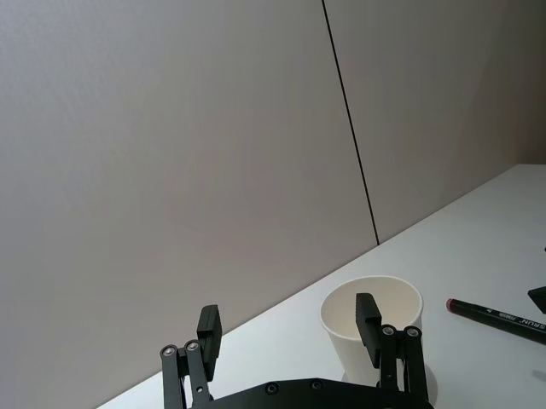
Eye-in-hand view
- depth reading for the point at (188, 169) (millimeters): 441
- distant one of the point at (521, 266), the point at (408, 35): point at (408, 35)
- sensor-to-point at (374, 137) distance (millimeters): 569
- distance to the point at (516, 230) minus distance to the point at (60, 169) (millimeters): 157
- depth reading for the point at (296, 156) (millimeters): 509
